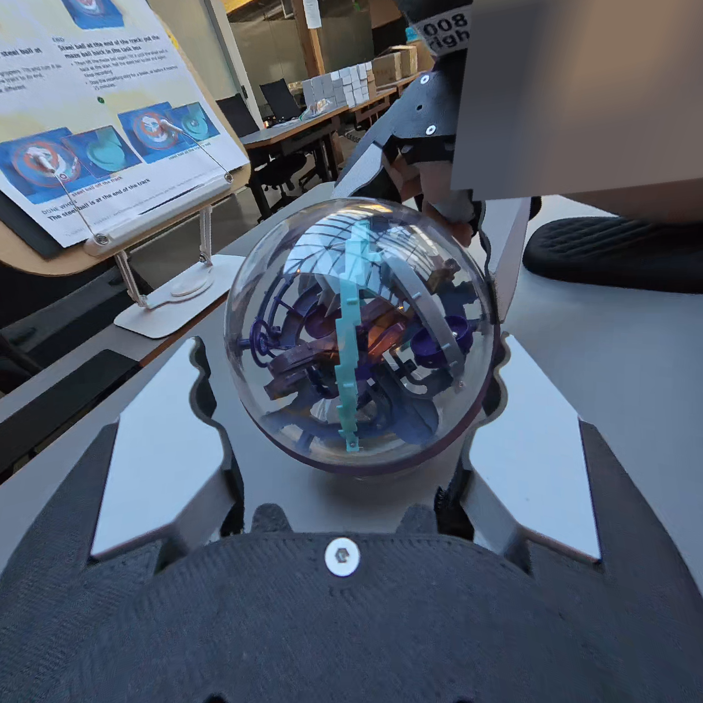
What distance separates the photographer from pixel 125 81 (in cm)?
35.4

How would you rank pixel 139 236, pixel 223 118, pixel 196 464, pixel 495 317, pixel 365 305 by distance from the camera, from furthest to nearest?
pixel 223 118 → pixel 139 236 → pixel 495 317 → pixel 365 305 → pixel 196 464

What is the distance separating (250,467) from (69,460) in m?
0.202

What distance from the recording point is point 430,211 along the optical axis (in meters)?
0.235

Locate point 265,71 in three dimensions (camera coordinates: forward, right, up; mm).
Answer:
(4711, -1371, 4471)

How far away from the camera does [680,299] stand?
27.0cm

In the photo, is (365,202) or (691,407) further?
(691,407)

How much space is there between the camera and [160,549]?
2.17 inches

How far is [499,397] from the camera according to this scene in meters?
0.090

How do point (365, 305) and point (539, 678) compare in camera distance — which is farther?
point (365, 305)

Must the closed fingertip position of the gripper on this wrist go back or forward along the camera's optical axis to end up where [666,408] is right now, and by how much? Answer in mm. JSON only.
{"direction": "forward", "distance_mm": 52}

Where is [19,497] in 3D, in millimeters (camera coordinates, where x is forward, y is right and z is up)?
(271, -305, -134)

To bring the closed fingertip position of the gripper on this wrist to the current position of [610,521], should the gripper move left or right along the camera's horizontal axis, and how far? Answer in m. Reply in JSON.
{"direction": "right", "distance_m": 0.052}

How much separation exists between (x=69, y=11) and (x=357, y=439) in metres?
0.545

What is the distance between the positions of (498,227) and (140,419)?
171mm

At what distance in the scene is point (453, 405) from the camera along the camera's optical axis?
0.134 metres

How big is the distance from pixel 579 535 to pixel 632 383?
238 millimetres

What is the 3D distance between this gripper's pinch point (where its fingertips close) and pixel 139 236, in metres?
0.348

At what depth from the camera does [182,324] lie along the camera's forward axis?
1.401 ft

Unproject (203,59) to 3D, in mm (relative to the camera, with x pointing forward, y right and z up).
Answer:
(3914, -1966, 3880)

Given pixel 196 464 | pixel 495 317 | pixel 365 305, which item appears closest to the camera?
pixel 196 464

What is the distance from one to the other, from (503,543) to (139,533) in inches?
2.87

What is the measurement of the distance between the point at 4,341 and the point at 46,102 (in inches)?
36.05

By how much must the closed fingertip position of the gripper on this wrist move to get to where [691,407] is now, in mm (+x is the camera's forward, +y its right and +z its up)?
(49, 233, -53)

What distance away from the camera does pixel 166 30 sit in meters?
0.390

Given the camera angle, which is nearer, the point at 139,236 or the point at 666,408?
the point at 666,408

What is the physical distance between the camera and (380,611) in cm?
4.4
